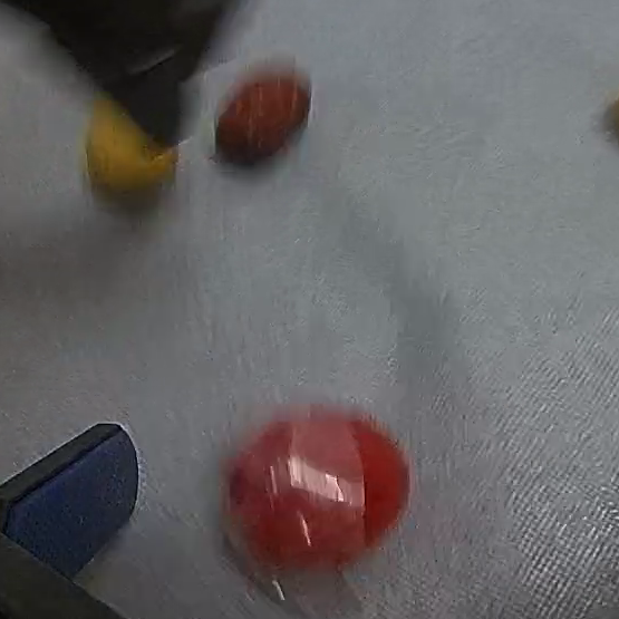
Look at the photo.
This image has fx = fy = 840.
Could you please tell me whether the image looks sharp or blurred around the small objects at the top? Blurred
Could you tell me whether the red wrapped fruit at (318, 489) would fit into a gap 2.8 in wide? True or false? True
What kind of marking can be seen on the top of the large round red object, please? Shiny, whitish light reflections
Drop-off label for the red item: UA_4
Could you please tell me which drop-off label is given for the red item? UA_4
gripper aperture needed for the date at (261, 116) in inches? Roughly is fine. 1 in
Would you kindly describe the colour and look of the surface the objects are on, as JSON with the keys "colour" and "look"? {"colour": "grey", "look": "finely textured"}
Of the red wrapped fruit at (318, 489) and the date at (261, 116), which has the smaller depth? The red wrapped fruit
